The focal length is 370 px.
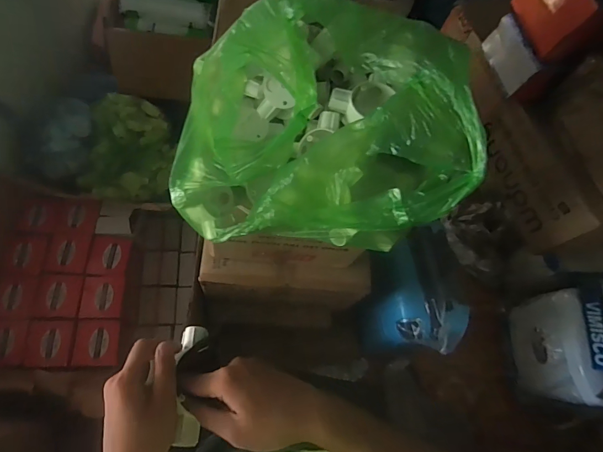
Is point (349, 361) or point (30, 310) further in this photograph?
point (349, 361)

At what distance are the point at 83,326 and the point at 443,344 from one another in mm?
932

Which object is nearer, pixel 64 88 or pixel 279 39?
pixel 279 39

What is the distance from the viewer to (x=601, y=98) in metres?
1.052

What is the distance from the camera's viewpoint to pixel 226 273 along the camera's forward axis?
828mm

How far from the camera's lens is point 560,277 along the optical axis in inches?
53.37

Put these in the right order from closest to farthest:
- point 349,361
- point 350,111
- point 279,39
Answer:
point 279,39
point 350,111
point 349,361

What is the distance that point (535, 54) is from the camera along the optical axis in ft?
3.779

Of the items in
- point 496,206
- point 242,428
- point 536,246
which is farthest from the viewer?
point 496,206

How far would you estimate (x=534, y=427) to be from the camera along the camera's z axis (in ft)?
4.695

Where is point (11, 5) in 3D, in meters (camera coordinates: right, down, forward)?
(-0.810, -0.615, 0.893)

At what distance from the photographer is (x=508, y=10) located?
4.032ft

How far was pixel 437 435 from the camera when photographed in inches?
53.49

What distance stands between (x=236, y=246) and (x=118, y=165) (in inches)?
21.78

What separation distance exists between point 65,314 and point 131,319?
0.631 feet

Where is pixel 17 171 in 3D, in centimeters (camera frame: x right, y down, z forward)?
(-88.6, -17.0, 102.6)

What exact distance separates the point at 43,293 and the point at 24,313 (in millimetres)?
70

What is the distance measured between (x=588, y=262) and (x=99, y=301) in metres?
1.592

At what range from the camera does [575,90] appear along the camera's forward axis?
1.105 meters

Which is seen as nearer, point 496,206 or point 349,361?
point 349,361

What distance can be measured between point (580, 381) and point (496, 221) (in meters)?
0.575

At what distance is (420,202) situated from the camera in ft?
1.283

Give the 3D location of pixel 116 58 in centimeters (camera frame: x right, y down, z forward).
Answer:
(-61.1, -55.1, 110.6)
